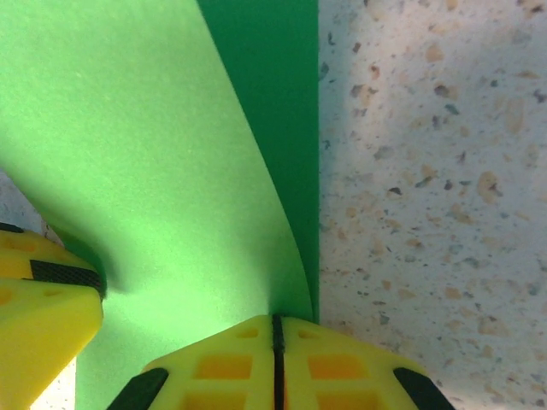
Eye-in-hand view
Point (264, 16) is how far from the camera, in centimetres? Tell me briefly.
Point (264, 16) sits 6.9 cm from the camera.
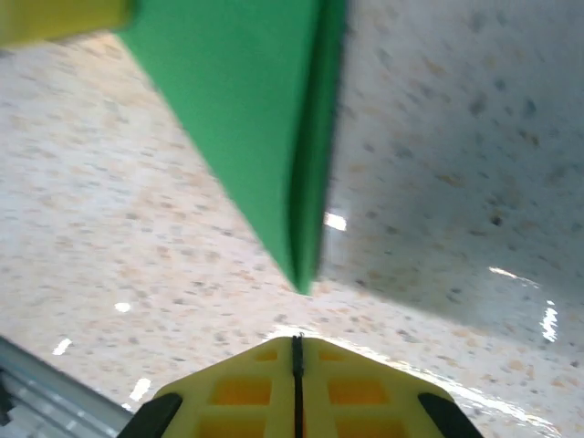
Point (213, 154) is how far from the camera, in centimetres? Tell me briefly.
Point (213, 154) sits 11.1 cm from the camera.
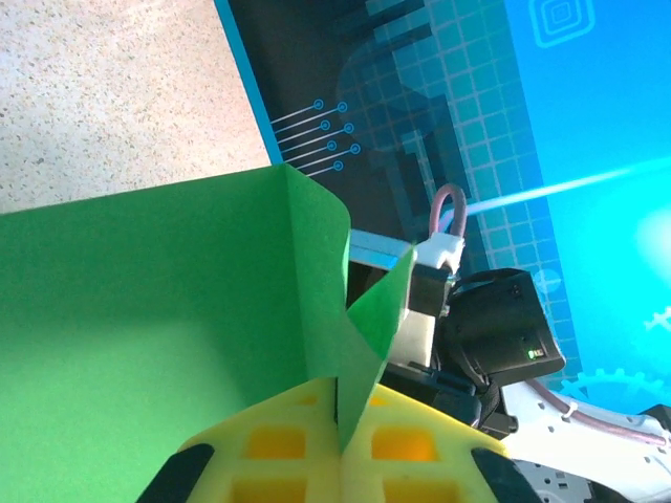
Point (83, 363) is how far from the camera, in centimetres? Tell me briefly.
Point (83, 363) sits 15.8 cm from the camera.
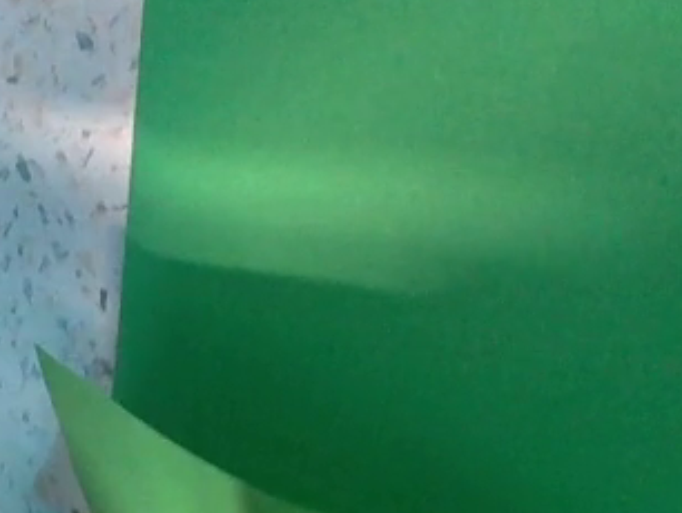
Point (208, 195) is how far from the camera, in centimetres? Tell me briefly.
Point (208, 195) sits 12.6 cm from the camera.
